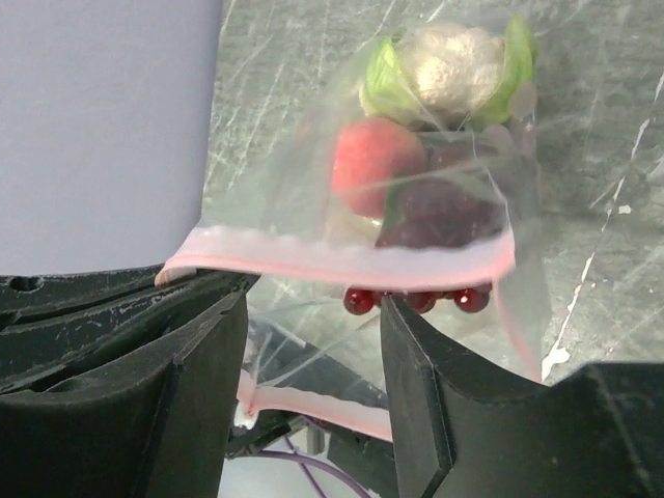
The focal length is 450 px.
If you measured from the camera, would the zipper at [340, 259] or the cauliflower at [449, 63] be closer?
That's the zipper.
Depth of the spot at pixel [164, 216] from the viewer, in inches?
Around 26.1 in.
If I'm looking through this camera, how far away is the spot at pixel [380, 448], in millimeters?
497 mm or so.
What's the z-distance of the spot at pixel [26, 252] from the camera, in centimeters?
Looks like 53.9 cm.
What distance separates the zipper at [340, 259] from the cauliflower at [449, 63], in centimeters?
Around 20.1 cm, point to point.
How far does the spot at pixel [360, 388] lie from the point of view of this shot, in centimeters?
It's roughly 51.0 cm from the lens.
